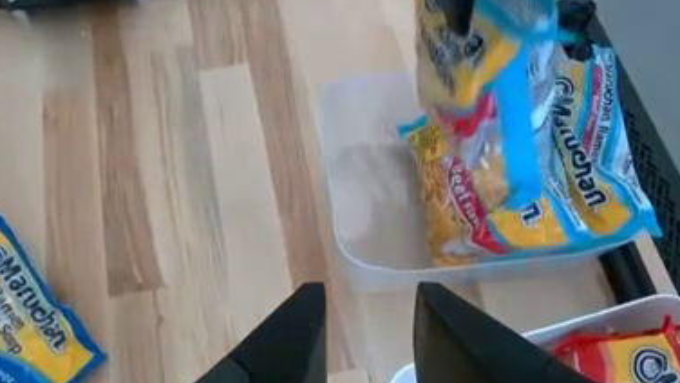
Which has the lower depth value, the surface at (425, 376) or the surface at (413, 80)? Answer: the surface at (425, 376)
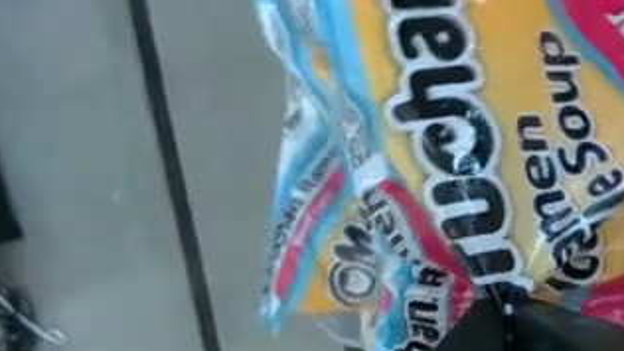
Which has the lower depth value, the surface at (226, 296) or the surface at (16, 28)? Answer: the surface at (226, 296)
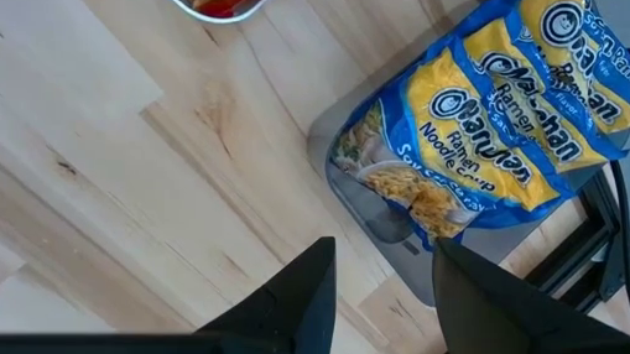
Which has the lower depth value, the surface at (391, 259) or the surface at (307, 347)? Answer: the surface at (307, 347)
